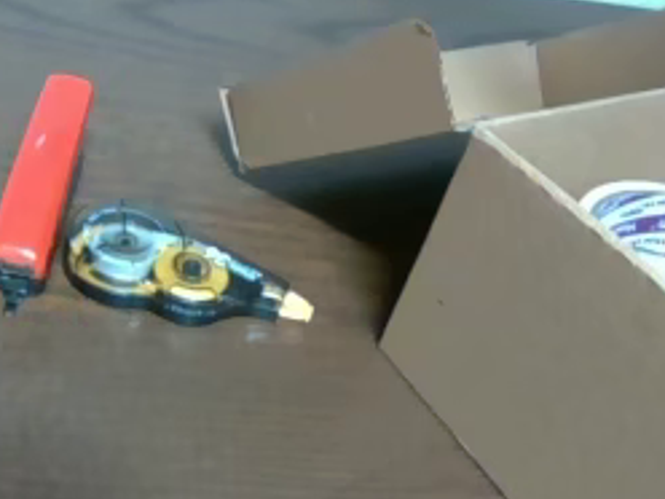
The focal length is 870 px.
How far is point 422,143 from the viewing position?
33.1cm

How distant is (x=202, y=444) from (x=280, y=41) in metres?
0.300

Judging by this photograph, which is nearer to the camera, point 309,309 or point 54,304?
point 54,304

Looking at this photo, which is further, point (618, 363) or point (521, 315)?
point (521, 315)

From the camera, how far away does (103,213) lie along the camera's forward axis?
331 millimetres

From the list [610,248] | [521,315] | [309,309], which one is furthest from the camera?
[309,309]

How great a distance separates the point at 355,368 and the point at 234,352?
0.046 metres

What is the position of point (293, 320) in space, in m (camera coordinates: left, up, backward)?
(0.016, -0.028, -0.340)

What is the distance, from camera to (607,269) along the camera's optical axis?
24.8 centimetres

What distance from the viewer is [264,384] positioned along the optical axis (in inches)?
12.18

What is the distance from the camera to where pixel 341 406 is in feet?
1.028

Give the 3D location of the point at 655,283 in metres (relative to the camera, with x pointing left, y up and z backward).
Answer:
(-0.082, -0.009, -0.242)

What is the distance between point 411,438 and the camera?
311mm

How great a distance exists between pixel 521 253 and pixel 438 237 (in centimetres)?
3.7

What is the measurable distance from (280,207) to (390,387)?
0.105 meters

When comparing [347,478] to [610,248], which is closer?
[610,248]

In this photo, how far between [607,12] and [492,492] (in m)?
0.478

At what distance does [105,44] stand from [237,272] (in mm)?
201

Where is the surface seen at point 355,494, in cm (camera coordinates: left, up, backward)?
(-0.7, -8.0, -28.5)

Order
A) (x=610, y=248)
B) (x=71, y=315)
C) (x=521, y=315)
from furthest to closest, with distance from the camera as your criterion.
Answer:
(x=71, y=315) > (x=521, y=315) > (x=610, y=248)

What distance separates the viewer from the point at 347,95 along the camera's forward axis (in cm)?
34.8

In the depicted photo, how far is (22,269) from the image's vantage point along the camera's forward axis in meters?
0.288

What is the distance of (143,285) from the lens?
31.6 cm
